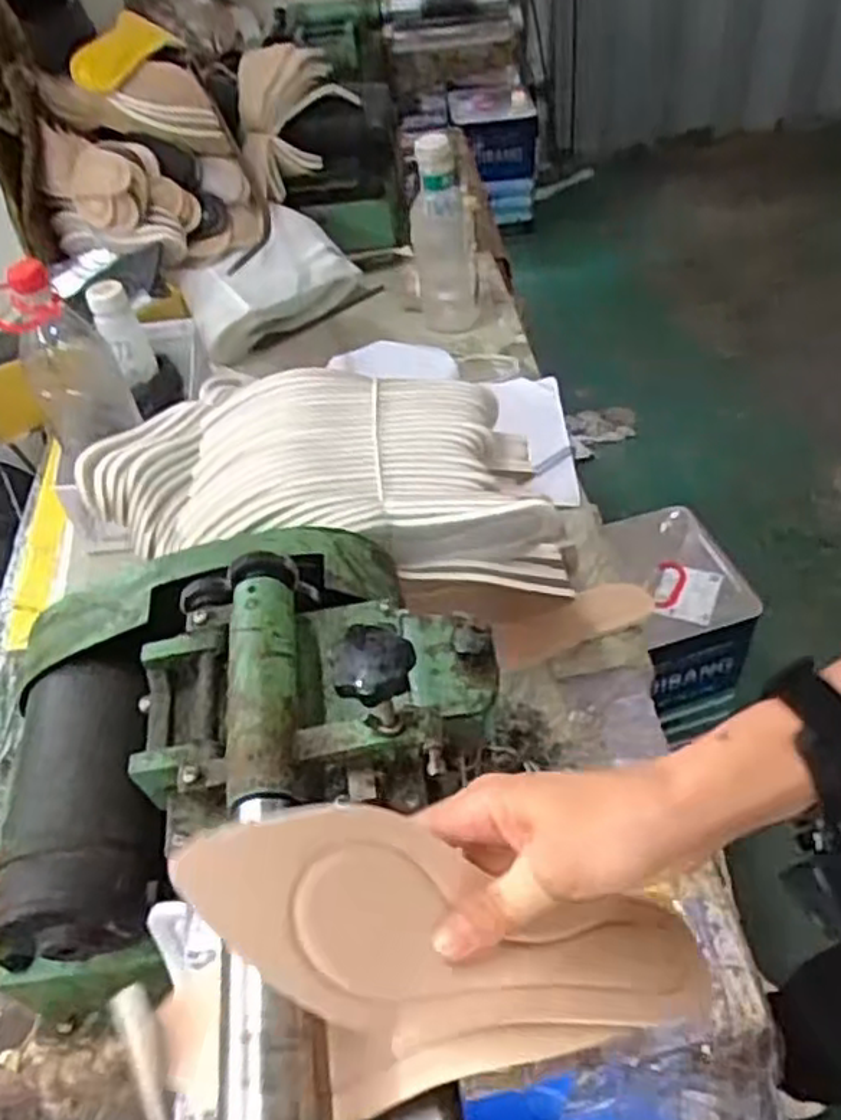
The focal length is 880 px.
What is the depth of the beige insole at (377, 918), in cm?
34.7
